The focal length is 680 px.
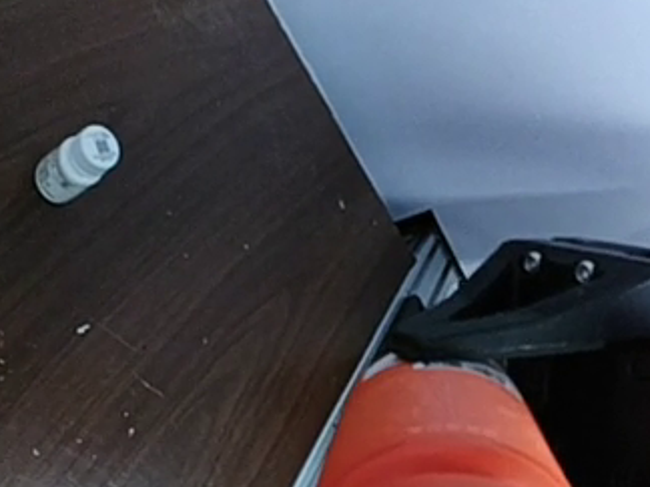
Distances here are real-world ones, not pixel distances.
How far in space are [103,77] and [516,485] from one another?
1.376 feet

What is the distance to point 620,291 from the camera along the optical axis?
0.560ft

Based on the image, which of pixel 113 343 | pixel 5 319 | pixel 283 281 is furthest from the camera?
pixel 283 281

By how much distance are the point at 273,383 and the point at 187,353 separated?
0.08m

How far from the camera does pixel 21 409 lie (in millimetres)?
322

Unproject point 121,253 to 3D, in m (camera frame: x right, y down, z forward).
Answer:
(-0.126, 0.005, 0.408)

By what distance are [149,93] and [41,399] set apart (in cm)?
23.2

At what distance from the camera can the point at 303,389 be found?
0.50 metres

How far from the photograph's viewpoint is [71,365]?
1.166ft

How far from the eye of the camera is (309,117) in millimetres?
627

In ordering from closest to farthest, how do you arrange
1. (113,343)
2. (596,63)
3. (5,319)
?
(5,319) < (113,343) < (596,63)

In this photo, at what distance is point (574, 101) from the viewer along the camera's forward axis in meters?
0.62

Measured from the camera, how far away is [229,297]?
0.47 meters

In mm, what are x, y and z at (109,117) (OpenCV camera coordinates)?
(-144, -84, 432)

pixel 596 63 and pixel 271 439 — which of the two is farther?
pixel 596 63

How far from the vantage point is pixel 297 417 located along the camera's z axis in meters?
0.49

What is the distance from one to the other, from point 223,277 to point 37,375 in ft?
0.55

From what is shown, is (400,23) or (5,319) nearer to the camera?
(5,319)

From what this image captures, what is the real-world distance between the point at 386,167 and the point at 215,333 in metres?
0.34

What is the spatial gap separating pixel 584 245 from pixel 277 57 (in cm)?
46.6

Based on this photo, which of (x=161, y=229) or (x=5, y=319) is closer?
(x=5, y=319)

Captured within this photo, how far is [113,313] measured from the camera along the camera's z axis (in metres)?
0.39

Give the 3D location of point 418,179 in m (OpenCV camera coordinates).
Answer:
(0.100, -0.070, 0.724)
